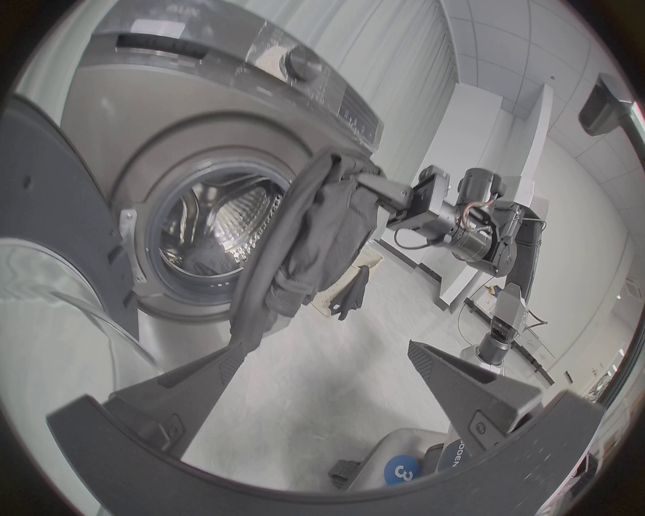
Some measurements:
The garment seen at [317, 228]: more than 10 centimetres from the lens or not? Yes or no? Yes
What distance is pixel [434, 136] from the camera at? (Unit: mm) About 1803 millimetres from the camera.
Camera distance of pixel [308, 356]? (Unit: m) Maybe 0.662 metres.
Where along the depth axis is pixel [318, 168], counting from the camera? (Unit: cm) About 17.0 centimetres.
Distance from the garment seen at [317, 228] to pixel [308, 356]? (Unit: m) Roughly 0.657 metres.
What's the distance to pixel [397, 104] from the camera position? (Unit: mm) Depth: 1038 millimetres.
